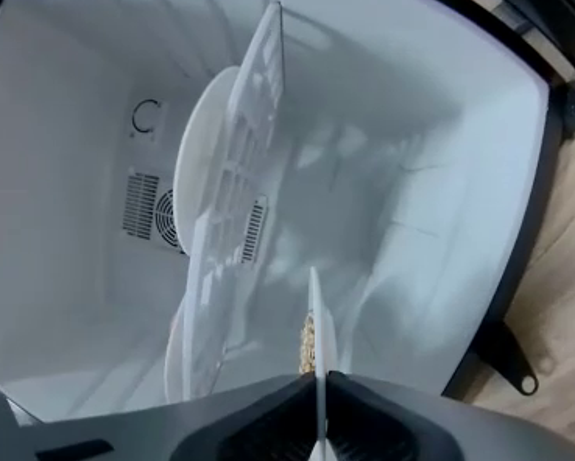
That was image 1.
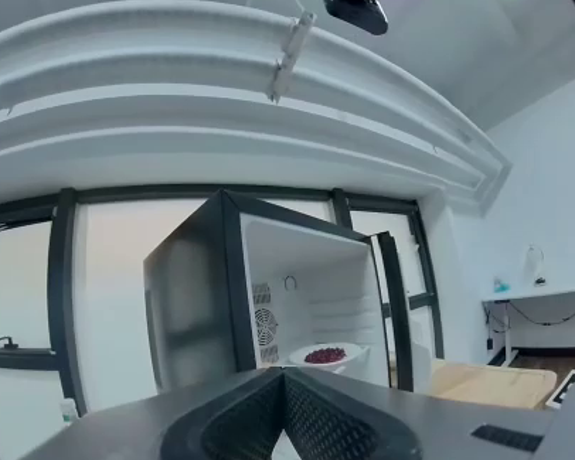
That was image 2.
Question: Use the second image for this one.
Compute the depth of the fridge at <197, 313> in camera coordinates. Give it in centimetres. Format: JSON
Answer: {"estimate_cm": 21.2}

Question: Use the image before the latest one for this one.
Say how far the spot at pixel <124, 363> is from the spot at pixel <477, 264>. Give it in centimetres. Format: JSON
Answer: {"estimate_cm": 38.0}

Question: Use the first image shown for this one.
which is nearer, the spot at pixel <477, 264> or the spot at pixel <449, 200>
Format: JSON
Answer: {"estimate": "spot at pixel <477, 264>"}

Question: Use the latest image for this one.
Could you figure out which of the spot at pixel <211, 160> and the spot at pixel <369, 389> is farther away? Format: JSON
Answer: {"estimate": "spot at pixel <211, 160>"}

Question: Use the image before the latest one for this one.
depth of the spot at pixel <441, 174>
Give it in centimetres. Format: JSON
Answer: {"estimate_cm": 18.4}

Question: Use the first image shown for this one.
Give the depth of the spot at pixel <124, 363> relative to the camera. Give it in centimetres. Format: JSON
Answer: {"estimate_cm": 24.2}

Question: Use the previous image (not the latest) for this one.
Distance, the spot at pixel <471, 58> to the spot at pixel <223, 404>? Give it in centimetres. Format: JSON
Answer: {"estimate_cm": 21.4}

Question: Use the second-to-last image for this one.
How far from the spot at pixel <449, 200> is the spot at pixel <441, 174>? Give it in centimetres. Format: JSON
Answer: {"estimate_cm": 3.1}

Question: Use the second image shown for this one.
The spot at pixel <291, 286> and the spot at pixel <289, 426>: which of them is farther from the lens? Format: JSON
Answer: {"estimate": "spot at pixel <291, 286>"}

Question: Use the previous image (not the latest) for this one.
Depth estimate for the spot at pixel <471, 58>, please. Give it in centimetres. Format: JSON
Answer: {"estimate_cm": 10.2}

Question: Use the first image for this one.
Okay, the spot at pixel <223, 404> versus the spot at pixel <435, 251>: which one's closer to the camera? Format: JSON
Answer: {"estimate": "spot at pixel <223, 404>"}

